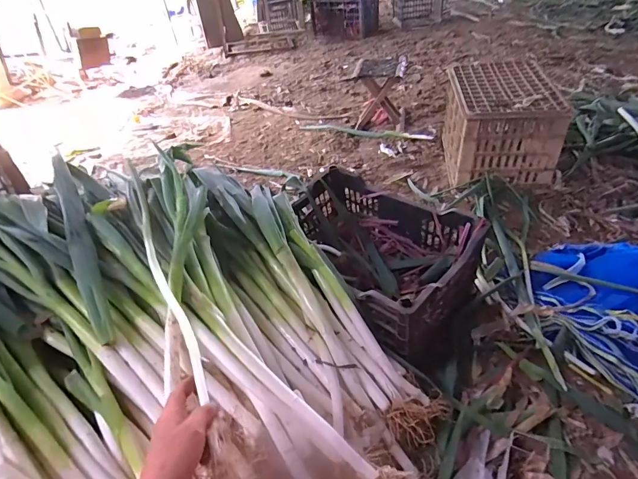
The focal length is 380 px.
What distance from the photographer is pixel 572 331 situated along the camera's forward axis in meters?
0.86

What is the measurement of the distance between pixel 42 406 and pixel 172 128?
69.13 inches

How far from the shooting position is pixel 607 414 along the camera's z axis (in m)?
0.75

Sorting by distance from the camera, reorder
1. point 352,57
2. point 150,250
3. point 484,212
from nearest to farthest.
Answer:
point 150,250 < point 484,212 < point 352,57

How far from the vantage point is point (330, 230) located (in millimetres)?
1046

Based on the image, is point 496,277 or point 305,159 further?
point 305,159

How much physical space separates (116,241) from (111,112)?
1928mm

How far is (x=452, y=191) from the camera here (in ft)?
4.49

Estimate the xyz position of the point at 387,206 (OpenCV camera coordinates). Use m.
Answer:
(0.182, -0.089, 1.015)

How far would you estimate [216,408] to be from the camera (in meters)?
0.44

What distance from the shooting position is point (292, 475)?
22.37 inches

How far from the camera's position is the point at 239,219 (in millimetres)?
861

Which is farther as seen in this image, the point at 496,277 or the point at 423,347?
the point at 496,277

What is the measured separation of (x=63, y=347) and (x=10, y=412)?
121 mm

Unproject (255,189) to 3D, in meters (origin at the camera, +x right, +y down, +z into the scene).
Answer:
(-0.157, -0.124, 0.966)

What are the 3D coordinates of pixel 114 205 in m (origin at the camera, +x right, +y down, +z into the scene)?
(-0.402, -0.067, 0.769)

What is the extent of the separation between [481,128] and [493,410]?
2.805 ft

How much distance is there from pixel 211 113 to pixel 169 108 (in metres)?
0.30

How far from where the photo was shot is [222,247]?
2.703 ft

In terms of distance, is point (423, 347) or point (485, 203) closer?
point (423, 347)

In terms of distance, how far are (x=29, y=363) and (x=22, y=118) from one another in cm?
228.4

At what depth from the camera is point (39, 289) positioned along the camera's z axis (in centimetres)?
66.0

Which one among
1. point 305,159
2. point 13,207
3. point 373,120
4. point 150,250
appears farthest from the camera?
point 373,120
